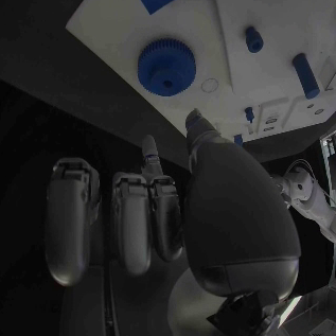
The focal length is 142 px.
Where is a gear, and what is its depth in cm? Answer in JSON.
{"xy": [166, 67], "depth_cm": 12.0}
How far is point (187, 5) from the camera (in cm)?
8.7
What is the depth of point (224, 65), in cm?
14.5
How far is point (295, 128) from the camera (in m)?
0.31
